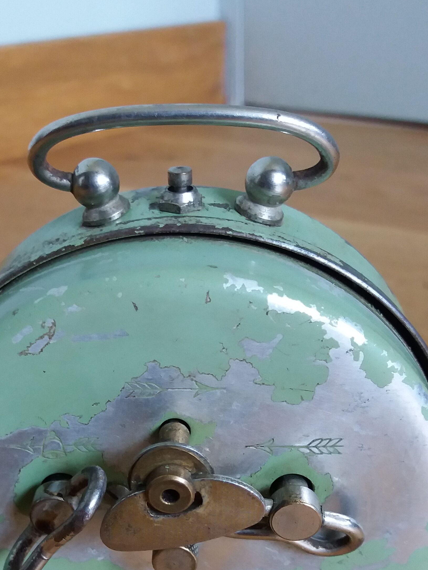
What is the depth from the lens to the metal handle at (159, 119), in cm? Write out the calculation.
Edges: (28, 148), (338, 146)
Actual size parallel to the image plane ≈ 4.7 cm
Size in the image = √((338 - 28)² + (148 - 146)²) = 310 px
Focal length ≈ 880 px
Depth = focal length · actual size / size in the image = 880 · 4.7 / 310 = 13.3 cm
